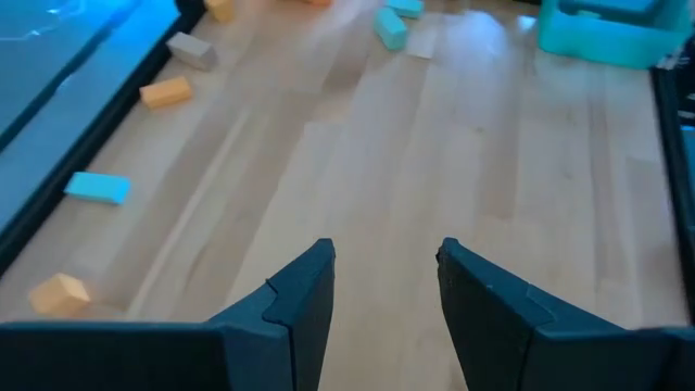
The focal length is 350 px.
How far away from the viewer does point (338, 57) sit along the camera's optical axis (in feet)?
1.80

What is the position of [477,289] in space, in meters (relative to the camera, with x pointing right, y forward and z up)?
(0.027, 0.075, -0.019)

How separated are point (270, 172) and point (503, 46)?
17.00 inches

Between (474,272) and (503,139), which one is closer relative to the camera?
(474,272)

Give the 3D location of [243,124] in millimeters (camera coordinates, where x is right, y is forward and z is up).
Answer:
(-145, 479, 103)

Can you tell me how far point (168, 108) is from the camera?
19.33 inches

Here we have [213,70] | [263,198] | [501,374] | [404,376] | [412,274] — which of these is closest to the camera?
[501,374]

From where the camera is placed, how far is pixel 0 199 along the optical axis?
16.25 inches

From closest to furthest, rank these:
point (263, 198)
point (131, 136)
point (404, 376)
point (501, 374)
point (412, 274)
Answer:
point (501, 374) < point (404, 376) < point (412, 274) < point (263, 198) < point (131, 136)

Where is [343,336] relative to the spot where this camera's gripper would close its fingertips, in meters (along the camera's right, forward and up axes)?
(-0.017, 0.241, -0.117)

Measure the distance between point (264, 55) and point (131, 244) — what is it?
33.5cm

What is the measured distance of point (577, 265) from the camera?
1.285 feet

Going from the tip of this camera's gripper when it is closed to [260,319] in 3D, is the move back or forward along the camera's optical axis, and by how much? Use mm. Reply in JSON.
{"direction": "back", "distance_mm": 49}

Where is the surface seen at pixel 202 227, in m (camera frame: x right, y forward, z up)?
(-0.170, 0.404, -0.032)

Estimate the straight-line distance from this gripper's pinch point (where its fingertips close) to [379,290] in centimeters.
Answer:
27.7

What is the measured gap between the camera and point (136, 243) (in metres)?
0.39

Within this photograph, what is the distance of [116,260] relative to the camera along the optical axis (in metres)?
0.38

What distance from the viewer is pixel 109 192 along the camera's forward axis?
40.9 cm

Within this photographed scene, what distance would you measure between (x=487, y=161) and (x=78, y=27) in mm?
684

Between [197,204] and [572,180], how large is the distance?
469 millimetres

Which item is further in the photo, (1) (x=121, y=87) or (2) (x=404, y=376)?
(1) (x=121, y=87)

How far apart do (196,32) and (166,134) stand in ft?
0.69

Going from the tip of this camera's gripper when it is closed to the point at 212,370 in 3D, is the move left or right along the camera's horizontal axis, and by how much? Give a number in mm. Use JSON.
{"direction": "left", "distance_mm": 25}

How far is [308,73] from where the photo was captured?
0.53 meters

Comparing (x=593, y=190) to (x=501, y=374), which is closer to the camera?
(x=501, y=374)

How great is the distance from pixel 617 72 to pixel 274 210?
0.57 metres

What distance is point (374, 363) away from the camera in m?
0.34
